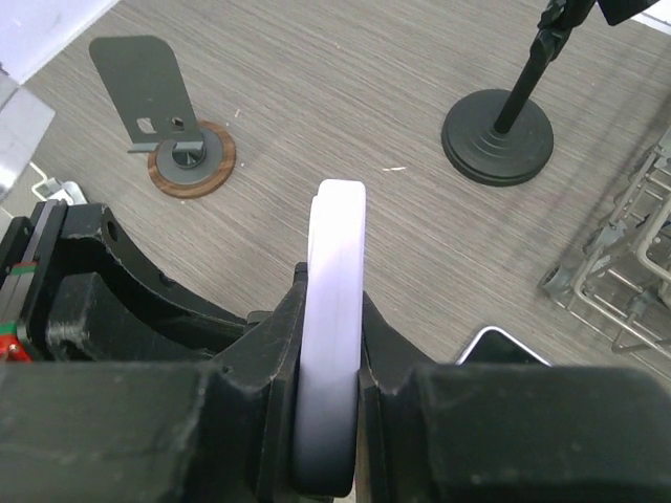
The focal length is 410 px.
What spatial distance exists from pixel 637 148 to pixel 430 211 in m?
0.228

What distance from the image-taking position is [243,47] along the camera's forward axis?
0.484m

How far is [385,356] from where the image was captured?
0.083 m

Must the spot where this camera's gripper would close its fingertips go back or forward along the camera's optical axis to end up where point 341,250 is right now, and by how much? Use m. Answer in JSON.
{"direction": "back", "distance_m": 0.056}

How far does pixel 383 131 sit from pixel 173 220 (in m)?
0.236

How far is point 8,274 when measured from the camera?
4.74 inches

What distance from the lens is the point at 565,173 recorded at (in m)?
0.412

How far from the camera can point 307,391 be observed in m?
0.085

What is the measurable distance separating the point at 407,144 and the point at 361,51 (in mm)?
134

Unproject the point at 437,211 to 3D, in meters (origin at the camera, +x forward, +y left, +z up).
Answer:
(0.404, -0.099, 0.039)

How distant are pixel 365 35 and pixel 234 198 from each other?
9.95 inches

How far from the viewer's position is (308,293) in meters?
0.092

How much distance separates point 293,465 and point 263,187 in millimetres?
361

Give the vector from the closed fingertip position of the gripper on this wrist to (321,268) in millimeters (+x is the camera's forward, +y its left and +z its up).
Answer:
(-57, 1, 14)

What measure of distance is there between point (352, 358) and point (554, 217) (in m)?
0.376

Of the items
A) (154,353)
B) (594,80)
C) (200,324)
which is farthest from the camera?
(594,80)

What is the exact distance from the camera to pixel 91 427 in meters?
0.030

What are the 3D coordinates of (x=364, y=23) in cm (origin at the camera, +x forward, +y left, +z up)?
(48.8, -3.3, 27.2)

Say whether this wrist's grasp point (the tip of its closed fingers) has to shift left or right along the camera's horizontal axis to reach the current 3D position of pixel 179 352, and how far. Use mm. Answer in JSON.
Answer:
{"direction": "left", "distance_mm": 57}

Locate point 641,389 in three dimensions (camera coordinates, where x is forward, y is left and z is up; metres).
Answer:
(0.032, -0.024, -0.011)

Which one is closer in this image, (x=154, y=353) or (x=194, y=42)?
(x=154, y=353)

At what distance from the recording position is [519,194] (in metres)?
0.406

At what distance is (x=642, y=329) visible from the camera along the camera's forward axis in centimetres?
36.0

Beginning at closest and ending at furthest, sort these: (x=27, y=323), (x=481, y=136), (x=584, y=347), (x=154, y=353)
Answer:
(x=27, y=323) → (x=154, y=353) → (x=584, y=347) → (x=481, y=136)

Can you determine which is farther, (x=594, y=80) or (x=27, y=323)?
(x=594, y=80)

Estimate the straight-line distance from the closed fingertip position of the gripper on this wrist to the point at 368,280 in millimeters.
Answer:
237

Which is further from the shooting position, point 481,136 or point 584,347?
point 481,136
